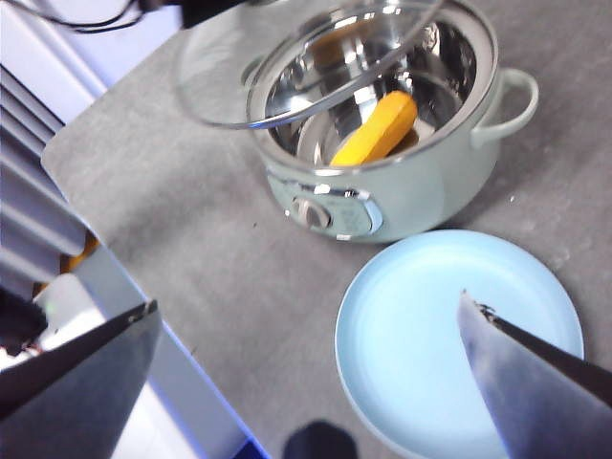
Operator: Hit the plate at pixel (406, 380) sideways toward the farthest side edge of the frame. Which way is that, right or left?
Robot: left
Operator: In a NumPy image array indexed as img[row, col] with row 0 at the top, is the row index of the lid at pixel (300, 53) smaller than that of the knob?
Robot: yes
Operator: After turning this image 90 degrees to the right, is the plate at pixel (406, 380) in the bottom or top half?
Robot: bottom
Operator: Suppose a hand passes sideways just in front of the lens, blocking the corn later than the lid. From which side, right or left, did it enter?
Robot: left
